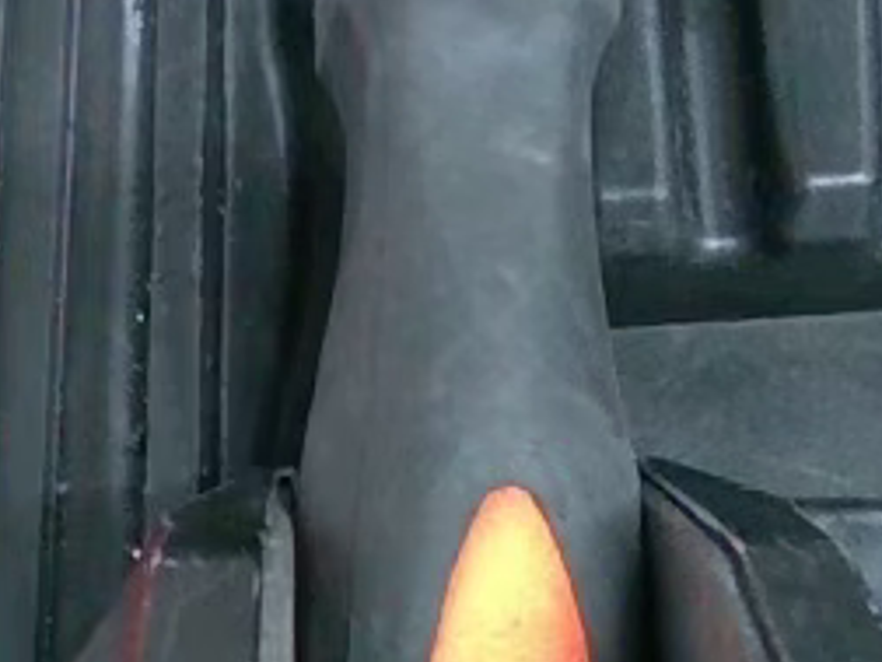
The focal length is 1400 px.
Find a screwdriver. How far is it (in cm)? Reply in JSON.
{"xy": [463, 646], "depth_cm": 7.5}
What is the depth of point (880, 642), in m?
0.07
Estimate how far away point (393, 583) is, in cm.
7.7
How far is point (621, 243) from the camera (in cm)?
11.0
